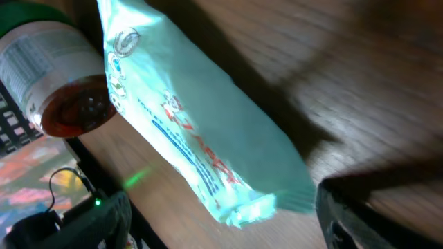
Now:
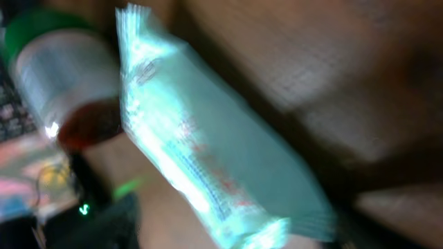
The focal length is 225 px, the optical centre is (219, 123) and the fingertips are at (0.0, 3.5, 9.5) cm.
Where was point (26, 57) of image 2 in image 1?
[1, 52]
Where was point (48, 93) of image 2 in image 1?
[25, 84]
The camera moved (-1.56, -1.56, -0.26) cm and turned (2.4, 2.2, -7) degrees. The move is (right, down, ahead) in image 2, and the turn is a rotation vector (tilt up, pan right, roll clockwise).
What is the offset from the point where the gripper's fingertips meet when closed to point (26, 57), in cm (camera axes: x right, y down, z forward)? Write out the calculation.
In image 1: (1, 52)
Lens distortion: small
Without the rotation = (1, 52) rotated by (-2.4, -2.2, 7) degrees = (-3, 33)
Shift in x = -3 - 26 = -29 px
Pixels from centre = -3 - 219 = -222 px
Depth = (focal length · move right - pixels from centre · move ahead) / shift = (225 · (-1.56) - (-222) · (-0.26)) / (-29) = (-351 - 57.72) / (-29) = -408.72 / (-29) = 14.1 cm
Right of the camera = (x - centre x) · depth / focal length = (26 - 219) · 14.1 / 225 = -12.1 cm
Down from the camera = (y - centre y) · depth / focal length = (57 - 123) · 14.1 / 225 = -4.1 cm
Offset = (right, down, depth) - fingertips = (-12.1, -4.1, 14.1) - (0.0, 3.5, 9.5) = (-12.1, -7.6, 4.6) cm
Would closing now pinch that exact spot? no
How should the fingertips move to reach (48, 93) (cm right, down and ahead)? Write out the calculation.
In image 1: (25, 84)
Lens distortion: small
Without the rotation = (25, 84) rotated by (-2.4, -2.2, 7) degrees = (17, 68)
Shift in x = 17 - 48 = -31 px
Pixels from centre = 17 - 219 = -202 px
Depth = (focal length · move right - pixels from centre · move ahead) / shift = (225 · (-1.56) - (-202) · (-0.26)) / (-31) = (-351 - 52.52) / (-31) = -403.52 / (-31) = 13.0 cm
Right of the camera = (x - centre x) · depth / focal length = (48 - 219) · 13.0 / 225 = -9.9 cm
Down from the camera = (y - centre y) · depth / focal length = (93 - 123) · 13.0 / 225 = -1.7 cm
Offset = (right, down, depth) - fingertips = (-9.9, -1.7, 13.0) - (0.0, 3.5, 9.5) = (-9.9, -5.2, 3.5) cm
Would closing now pinch that exact spot? no
